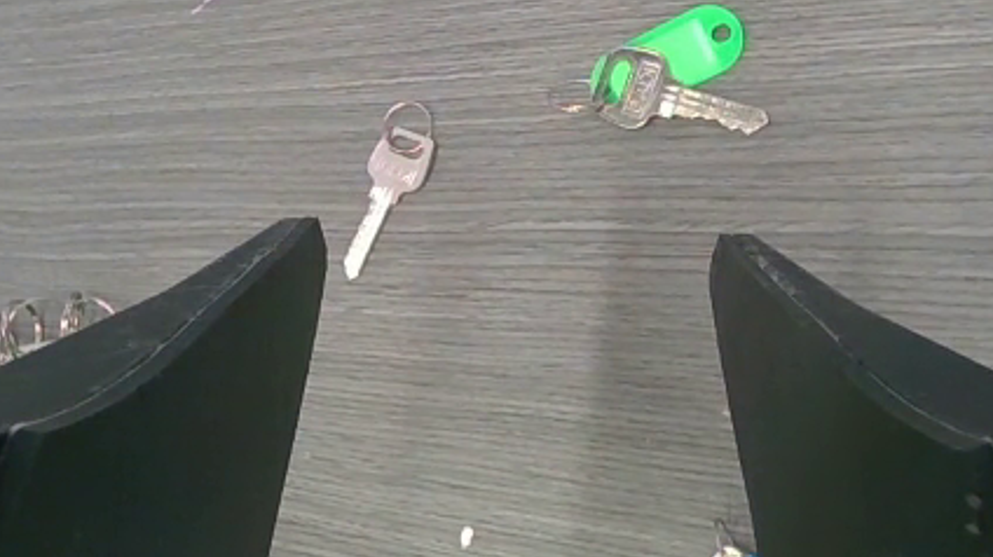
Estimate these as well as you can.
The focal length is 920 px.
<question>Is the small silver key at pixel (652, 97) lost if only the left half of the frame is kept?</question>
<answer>yes</answer>
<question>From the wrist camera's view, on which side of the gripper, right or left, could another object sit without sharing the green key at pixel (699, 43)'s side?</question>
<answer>left</answer>
